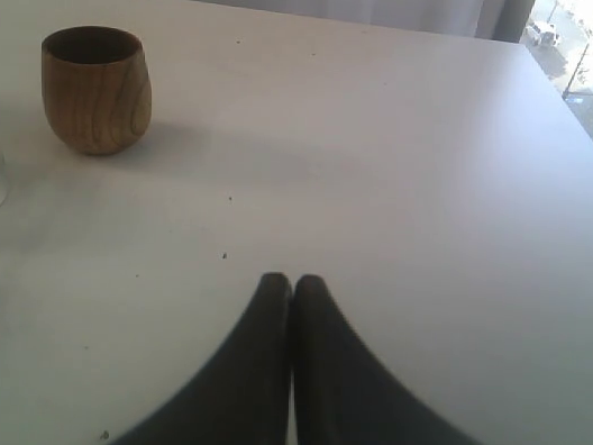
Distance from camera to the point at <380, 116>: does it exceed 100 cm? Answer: No.
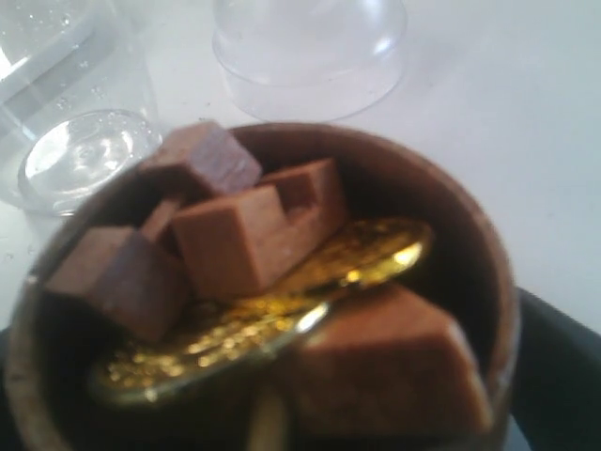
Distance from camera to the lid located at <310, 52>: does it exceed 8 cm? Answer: Yes.
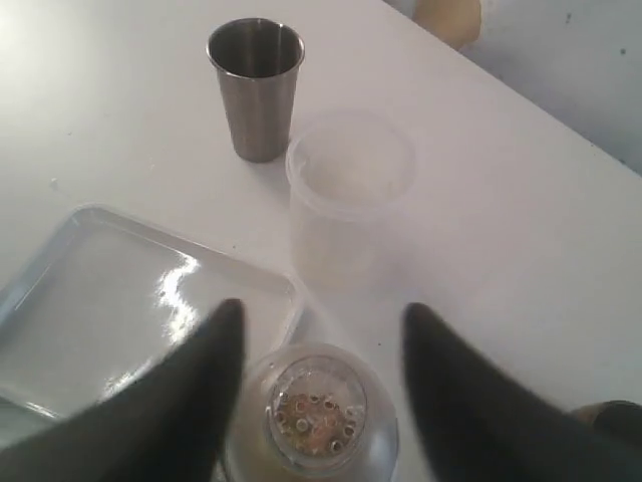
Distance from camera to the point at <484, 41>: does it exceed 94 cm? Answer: No.
